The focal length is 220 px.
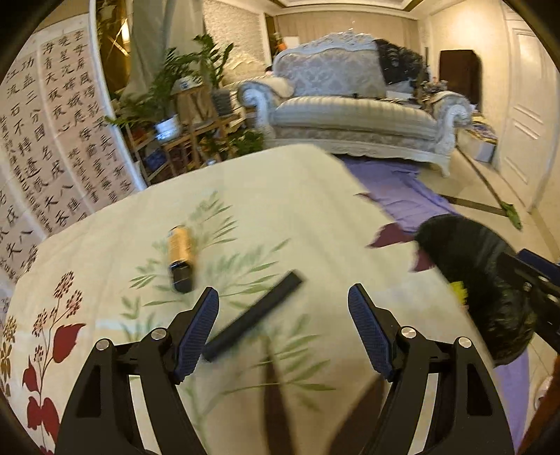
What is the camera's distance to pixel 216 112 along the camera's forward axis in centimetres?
118.2

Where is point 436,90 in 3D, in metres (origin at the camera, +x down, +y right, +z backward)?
(-1.167, 1.242, -1.092)

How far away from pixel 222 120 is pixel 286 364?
1444 millimetres

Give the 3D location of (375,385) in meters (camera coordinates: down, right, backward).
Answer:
(0.096, 0.059, -0.103)

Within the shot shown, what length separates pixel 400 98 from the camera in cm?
140.3

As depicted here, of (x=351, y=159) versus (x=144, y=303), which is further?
(x=351, y=159)

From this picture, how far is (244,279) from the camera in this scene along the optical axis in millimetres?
178

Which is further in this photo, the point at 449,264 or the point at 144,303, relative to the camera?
the point at 449,264

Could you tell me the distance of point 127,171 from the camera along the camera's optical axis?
909 millimetres

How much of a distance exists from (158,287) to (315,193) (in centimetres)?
20.3

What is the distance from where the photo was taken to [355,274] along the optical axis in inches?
6.50

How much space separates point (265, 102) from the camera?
4.755 feet

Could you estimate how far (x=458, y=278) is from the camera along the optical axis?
0.307m

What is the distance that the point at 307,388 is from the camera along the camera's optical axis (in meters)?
0.110

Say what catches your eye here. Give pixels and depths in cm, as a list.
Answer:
- battery (180,257): 17.9 cm
- black strip (254,315): 14.6 cm

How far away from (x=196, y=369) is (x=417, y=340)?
140 mm

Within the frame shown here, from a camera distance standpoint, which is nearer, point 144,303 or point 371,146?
point 144,303

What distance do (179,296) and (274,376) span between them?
0.356ft
